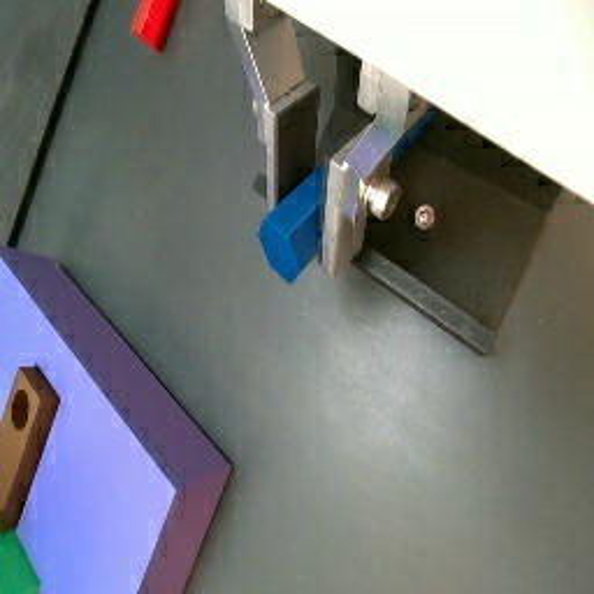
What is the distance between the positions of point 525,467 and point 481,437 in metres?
0.020

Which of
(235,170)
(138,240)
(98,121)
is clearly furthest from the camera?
(98,121)

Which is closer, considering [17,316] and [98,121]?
[17,316]

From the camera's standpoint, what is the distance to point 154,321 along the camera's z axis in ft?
0.888

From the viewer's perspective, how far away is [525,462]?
0.165 meters

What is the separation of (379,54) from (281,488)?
7.34 inches

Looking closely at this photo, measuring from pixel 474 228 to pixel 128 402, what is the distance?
0.671 feet

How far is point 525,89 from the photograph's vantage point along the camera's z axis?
6.1cm

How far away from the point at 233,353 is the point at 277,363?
0.107 feet

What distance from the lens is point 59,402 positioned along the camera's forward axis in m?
0.226

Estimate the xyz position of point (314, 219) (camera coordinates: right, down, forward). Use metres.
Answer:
(0.010, -0.023, 0.142)

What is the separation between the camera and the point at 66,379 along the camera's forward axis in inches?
8.87

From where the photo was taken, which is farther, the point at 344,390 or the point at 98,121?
the point at 98,121

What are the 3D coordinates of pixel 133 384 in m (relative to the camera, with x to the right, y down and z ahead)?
(-0.102, 0.041, 0.236)

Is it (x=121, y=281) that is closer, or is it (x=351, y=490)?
(x=351, y=490)

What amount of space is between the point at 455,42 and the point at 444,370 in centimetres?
14.2

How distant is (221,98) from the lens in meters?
0.263

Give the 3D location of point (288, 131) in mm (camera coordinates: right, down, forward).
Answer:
(0, -47, 136)

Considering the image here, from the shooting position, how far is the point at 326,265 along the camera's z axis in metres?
0.142

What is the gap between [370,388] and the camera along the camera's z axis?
0.198 metres

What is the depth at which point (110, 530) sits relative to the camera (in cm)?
19.8

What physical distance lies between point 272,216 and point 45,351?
0.190 metres

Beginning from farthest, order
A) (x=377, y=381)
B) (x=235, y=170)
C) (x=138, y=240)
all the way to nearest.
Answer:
(x=138, y=240) → (x=235, y=170) → (x=377, y=381)
